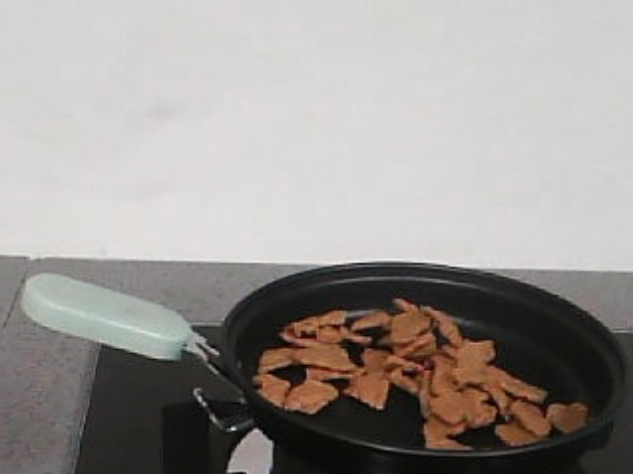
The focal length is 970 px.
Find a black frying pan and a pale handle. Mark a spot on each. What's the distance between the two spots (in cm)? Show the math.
Black frying pan: pixel (552, 345), depth ~ 44.4 cm
Pale handle: pixel (78, 307), depth ~ 36.5 cm
Offset across the image ~ 20.1 cm
Depth offset = 44.4 - 36.5 = 7.9 cm
Distance = sqrt(offset across the image**2 + depth offset**2) = sqrt(20.1**2 + 7.9**2) = 21.6 cm
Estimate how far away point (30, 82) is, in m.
0.621
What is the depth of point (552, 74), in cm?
62.6
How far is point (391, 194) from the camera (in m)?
0.667
